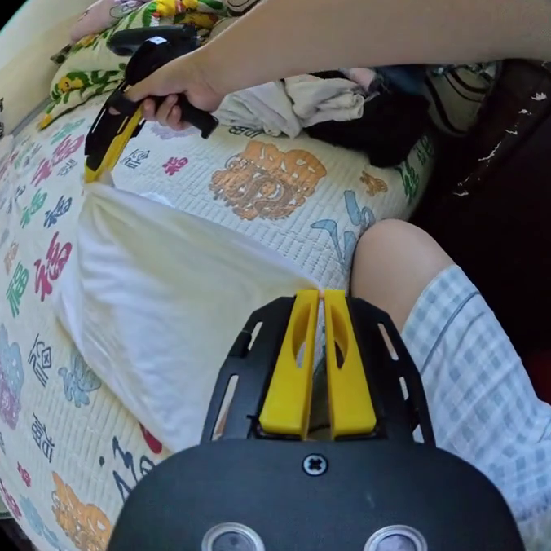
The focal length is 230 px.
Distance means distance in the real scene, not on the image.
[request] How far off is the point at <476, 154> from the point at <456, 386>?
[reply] Around 46.0 centimetres, point to point.
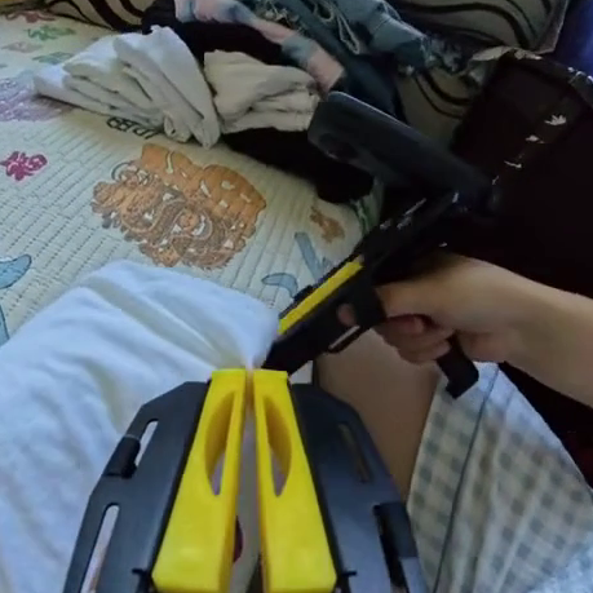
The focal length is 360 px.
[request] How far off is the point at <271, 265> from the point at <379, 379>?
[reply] Around 15.3 centimetres, point to point.
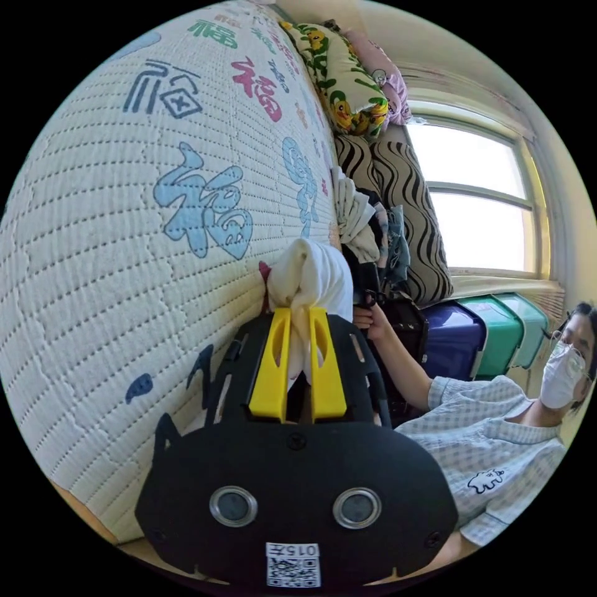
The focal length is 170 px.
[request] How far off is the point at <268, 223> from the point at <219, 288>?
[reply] Around 9.0 centimetres, point to point.
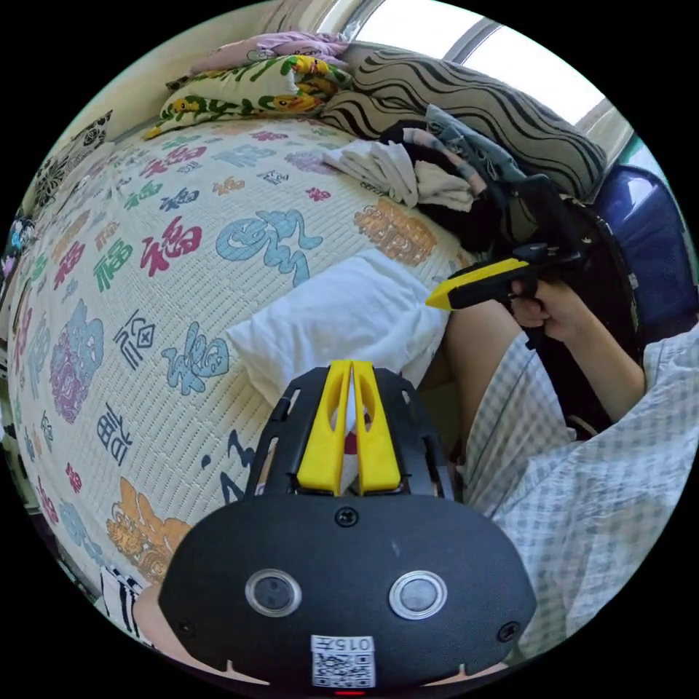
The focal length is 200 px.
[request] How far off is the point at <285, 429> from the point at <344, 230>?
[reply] Around 34.7 centimetres, point to point.
